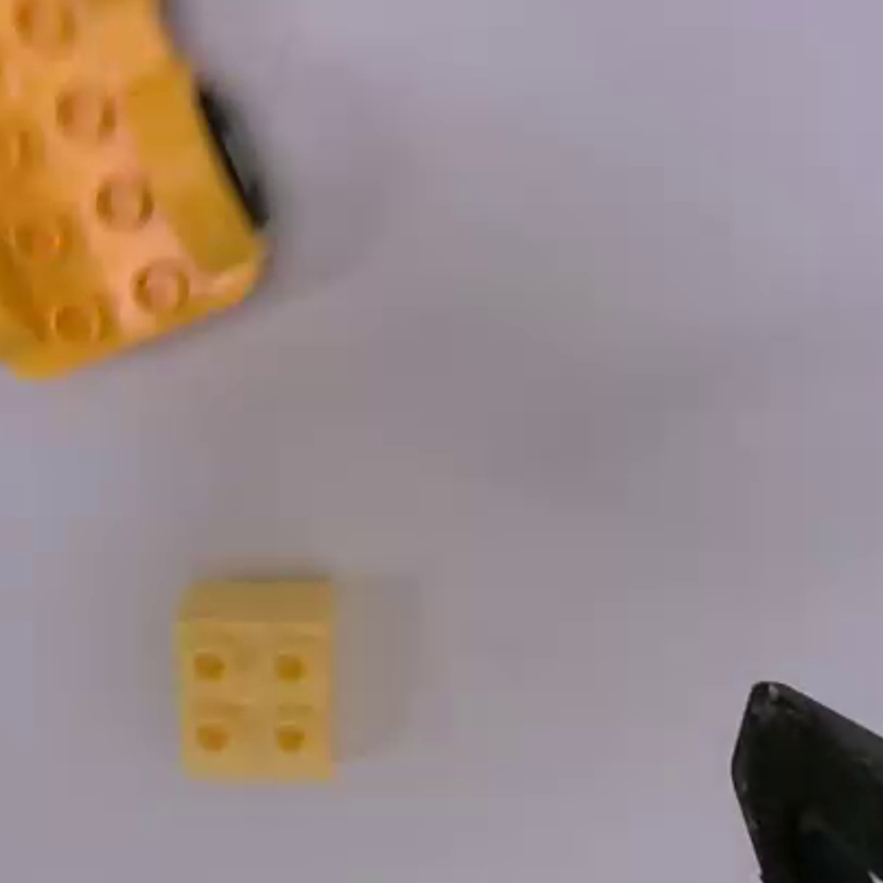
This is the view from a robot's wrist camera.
Could you tell me whether the small block would fit into a gap 2 cm wide? -> No
